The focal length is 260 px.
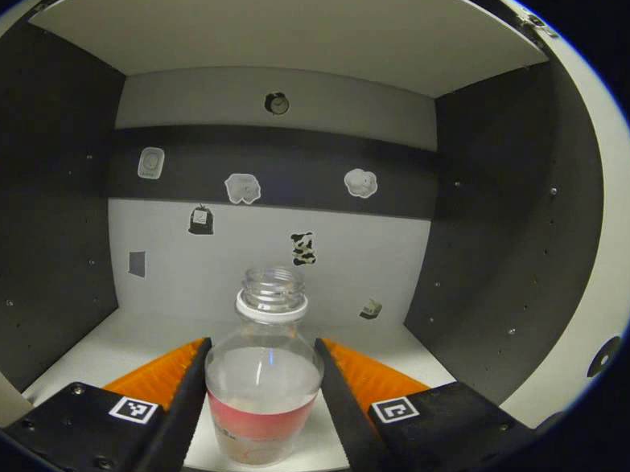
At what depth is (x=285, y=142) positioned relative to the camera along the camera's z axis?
0.301 metres

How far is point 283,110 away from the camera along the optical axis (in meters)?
0.290

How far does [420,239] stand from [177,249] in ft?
1.143

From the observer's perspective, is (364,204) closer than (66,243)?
No

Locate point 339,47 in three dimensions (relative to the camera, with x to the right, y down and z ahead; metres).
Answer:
(0.043, -0.242, 0.220)

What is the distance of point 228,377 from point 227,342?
0.020 m

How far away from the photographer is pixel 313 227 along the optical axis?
1.096 feet

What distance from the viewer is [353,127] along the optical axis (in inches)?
12.24

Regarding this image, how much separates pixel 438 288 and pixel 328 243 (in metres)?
0.173

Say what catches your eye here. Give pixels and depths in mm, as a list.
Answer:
- cabinet shelf (113, 350): 209 mm
- bottle (264, 378): 94 mm

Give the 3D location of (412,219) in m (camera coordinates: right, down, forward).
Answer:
(0.143, -0.026, 0.356)

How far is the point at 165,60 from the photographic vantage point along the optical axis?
22.0 centimetres

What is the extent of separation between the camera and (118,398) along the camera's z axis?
0.055 m

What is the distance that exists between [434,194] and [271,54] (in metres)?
0.312

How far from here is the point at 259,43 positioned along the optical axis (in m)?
0.212

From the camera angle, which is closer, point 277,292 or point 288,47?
point 277,292

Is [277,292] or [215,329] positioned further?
[215,329]

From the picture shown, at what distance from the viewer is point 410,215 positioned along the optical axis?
35.4 cm
